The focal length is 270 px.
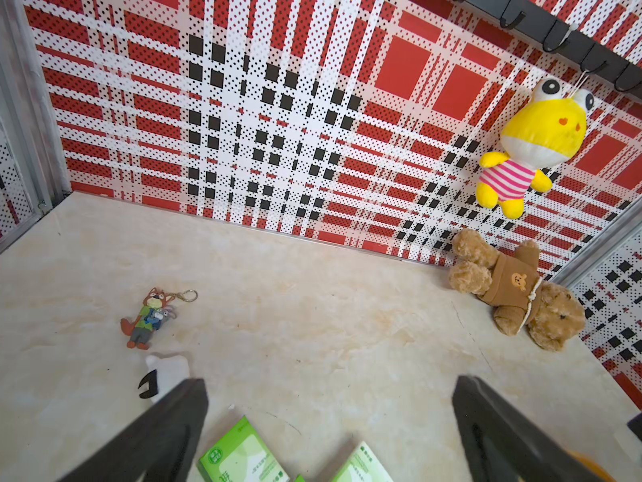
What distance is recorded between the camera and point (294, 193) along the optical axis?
1.891 feet

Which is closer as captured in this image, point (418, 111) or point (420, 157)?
point (418, 111)

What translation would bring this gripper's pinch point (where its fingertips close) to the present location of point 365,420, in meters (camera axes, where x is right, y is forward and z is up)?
(0.057, 0.265, -0.174)

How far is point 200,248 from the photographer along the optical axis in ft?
1.596

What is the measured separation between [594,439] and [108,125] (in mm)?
961

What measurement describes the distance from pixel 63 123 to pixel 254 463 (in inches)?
21.72

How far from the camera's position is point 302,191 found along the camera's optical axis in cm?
57.6

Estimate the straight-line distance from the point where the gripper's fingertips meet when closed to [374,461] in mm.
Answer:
277

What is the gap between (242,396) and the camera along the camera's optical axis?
33.5 cm

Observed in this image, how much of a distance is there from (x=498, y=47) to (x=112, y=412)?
0.691m

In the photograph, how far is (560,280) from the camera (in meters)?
0.766

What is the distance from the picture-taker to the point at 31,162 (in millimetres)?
439

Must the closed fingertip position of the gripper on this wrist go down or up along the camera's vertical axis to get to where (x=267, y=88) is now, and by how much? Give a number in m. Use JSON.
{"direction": "up", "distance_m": 0.283}

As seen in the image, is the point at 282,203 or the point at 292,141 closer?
the point at 292,141

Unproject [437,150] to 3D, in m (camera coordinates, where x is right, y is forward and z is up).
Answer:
(0.235, 0.535, 0.171)

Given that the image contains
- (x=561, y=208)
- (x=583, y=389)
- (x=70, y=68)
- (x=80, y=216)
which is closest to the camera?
(x=70, y=68)

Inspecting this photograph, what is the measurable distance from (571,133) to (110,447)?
23.27 inches

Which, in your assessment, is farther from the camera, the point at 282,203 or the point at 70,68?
the point at 282,203

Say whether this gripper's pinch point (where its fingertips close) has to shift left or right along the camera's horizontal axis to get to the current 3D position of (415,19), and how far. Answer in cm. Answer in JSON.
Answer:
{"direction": "right", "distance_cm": 13.8}

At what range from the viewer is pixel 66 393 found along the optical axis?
0.935 feet

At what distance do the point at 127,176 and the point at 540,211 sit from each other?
907 millimetres

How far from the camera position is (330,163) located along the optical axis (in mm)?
539

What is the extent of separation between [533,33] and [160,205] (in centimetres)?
69.0

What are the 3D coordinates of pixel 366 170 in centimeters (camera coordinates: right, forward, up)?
(9.6, 55.5, 13.7)

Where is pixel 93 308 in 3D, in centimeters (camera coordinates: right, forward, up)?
(-29.1, 35.4, -8.0)

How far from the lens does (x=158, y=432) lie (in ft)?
0.244

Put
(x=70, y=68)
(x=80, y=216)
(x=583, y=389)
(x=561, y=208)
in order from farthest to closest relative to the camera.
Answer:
1. (x=561, y=208)
2. (x=583, y=389)
3. (x=80, y=216)
4. (x=70, y=68)
